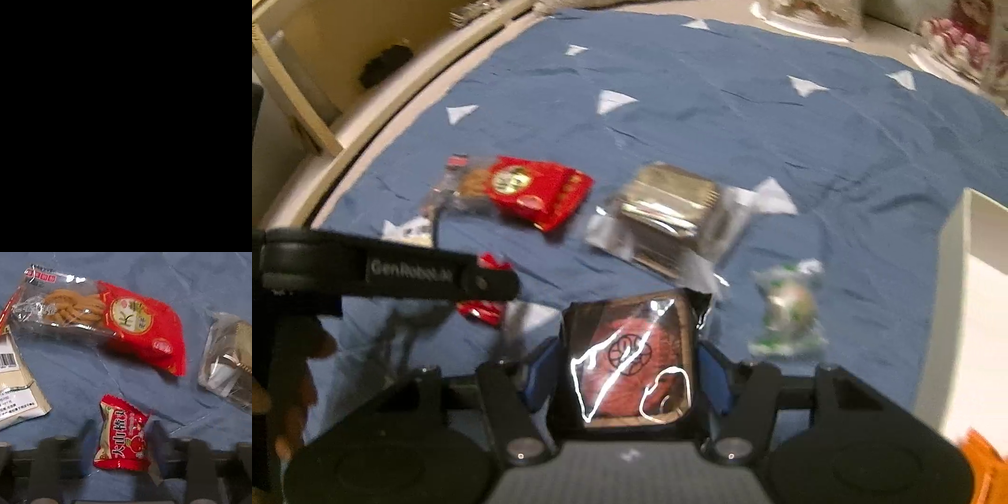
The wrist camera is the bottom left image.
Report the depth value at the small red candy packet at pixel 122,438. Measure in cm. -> about 16 centimetres
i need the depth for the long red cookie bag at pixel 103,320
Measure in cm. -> about 17 centimetres
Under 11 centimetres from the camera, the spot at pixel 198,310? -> no
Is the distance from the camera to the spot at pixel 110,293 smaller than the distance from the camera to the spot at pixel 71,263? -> yes
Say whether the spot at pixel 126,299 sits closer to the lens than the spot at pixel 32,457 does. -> no
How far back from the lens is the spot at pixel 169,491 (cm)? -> about 17 centimetres
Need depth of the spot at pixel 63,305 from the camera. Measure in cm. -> about 17 centimetres
